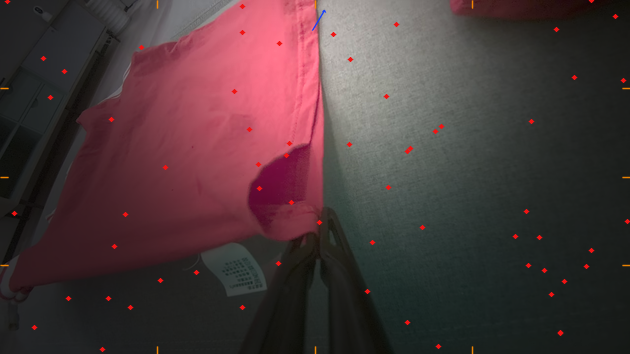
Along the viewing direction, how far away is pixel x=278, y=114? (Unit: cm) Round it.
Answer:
18 centimeters
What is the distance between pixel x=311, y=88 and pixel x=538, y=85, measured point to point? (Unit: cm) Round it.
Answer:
13 centimeters
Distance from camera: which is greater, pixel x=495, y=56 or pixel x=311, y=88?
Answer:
Pixel x=311, y=88
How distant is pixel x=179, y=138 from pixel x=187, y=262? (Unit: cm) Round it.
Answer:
12 centimeters
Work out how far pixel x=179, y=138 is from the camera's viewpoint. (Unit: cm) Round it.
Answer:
23 centimeters
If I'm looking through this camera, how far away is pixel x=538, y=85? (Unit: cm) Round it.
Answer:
12 centimeters
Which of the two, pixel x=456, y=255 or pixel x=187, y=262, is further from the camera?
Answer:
Pixel x=187, y=262
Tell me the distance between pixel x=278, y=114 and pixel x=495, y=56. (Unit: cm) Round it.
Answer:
14 centimeters
